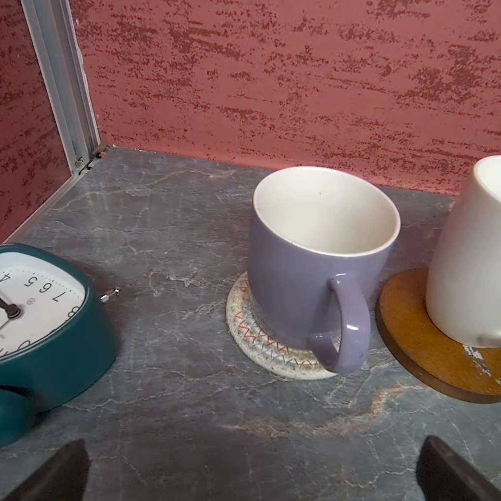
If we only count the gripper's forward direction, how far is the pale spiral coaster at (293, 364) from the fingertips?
107 millimetres forward.

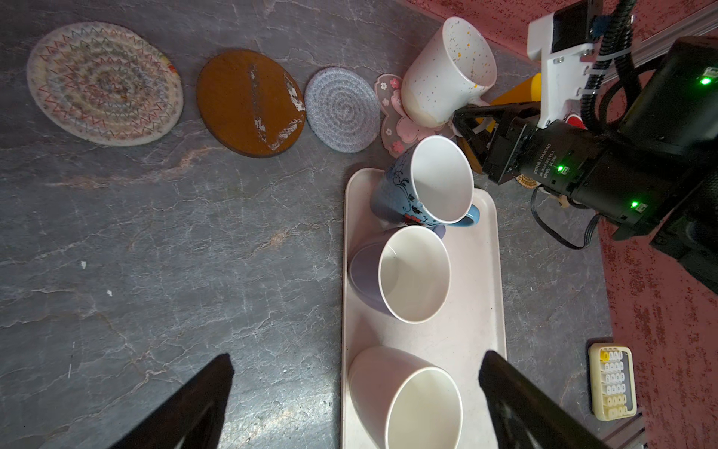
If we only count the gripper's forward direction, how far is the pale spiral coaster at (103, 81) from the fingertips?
189 millimetres forward.

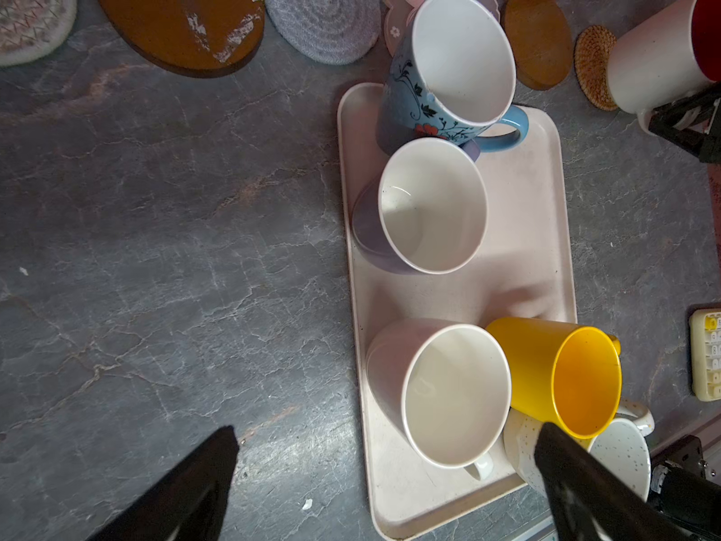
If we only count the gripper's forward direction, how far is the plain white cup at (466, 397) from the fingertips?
102 millimetres forward.

